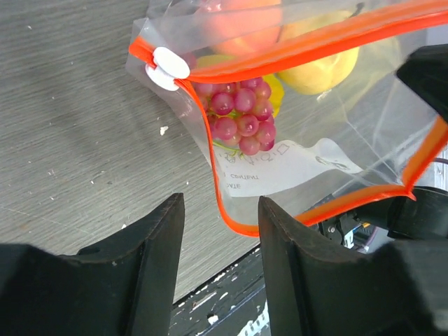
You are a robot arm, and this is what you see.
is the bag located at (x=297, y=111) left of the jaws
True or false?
False
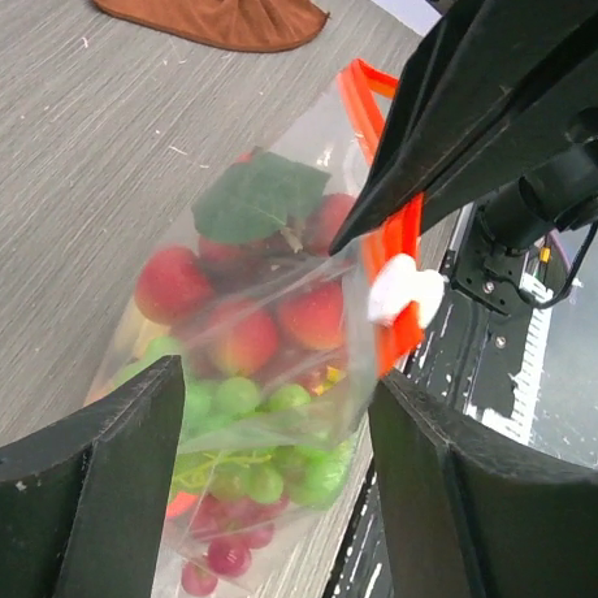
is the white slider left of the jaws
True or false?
False
